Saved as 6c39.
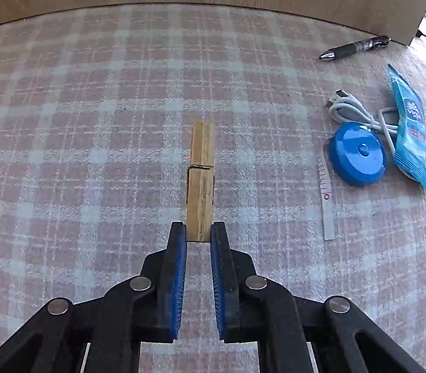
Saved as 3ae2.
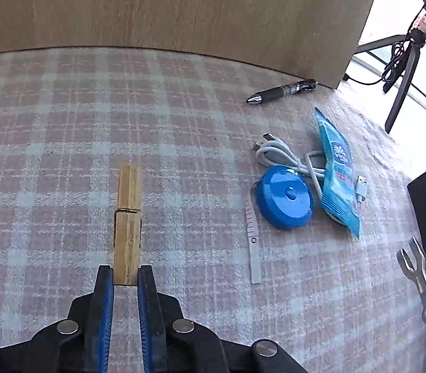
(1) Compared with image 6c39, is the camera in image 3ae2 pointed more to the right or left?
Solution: right
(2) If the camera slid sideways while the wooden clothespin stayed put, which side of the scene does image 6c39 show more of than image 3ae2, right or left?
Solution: left
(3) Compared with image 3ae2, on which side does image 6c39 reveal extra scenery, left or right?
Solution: left
